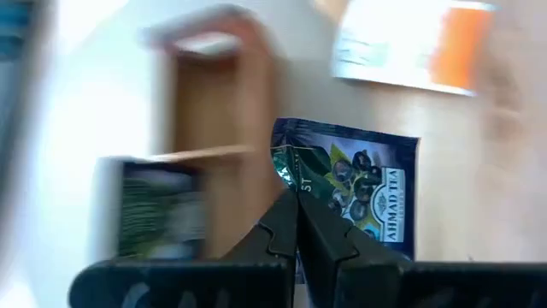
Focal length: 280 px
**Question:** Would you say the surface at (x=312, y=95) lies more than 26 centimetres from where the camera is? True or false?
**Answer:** False

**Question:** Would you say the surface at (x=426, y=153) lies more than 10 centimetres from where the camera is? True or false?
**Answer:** True

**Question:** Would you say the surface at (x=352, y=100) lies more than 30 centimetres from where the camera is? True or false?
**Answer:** False

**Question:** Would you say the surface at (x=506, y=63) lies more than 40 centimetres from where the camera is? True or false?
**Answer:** False

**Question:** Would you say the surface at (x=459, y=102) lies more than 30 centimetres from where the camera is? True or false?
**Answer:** False

